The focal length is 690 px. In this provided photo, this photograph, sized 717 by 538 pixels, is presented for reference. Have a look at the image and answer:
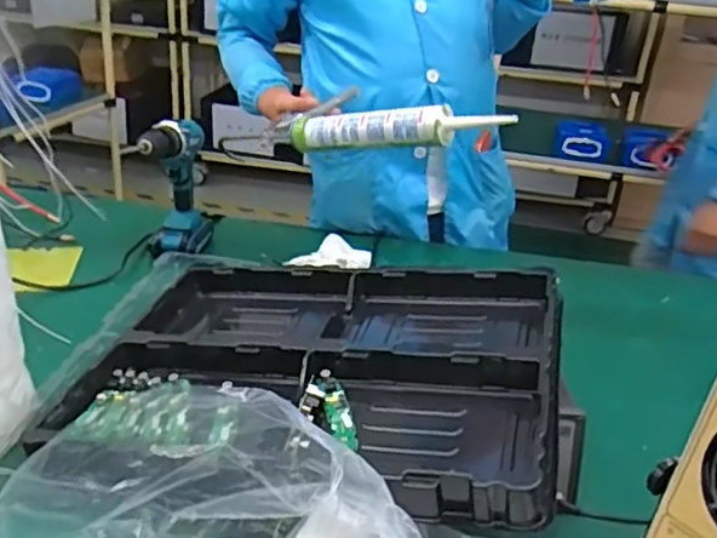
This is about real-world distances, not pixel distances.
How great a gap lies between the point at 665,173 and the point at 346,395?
1.338 metres

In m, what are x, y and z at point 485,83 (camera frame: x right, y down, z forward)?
(0.209, -0.307, 1.143)

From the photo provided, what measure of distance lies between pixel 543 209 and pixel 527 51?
0.616 metres

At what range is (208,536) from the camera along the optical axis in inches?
22.20

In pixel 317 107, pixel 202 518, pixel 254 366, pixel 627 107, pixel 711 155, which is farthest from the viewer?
pixel 627 107

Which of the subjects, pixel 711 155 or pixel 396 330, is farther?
pixel 711 155

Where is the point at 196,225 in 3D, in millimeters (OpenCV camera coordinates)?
(-252, -67, 1082)

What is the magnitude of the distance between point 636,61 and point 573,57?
0.739ft

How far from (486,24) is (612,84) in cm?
163.7

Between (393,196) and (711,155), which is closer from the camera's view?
(393,196)

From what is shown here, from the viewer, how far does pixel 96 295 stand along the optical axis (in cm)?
97.4

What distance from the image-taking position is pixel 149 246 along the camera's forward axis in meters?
1.072

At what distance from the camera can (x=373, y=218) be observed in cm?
116.1

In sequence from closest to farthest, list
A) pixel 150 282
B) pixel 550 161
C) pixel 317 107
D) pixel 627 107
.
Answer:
pixel 150 282, pixel 317 107, pixel 550 161, pixel 627 107

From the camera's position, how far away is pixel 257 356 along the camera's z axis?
0.718 metres

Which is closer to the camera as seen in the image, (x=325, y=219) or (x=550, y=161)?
(x=325, y=219)

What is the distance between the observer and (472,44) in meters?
1.104

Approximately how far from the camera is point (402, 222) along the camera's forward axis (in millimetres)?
1153

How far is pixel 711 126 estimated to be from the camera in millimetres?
1397

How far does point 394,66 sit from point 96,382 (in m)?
0.655

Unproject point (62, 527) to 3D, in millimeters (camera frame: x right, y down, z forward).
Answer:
(-216, 188, 507)

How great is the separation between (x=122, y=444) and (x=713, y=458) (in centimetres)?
49.7

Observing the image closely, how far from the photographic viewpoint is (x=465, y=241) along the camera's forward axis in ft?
3.920
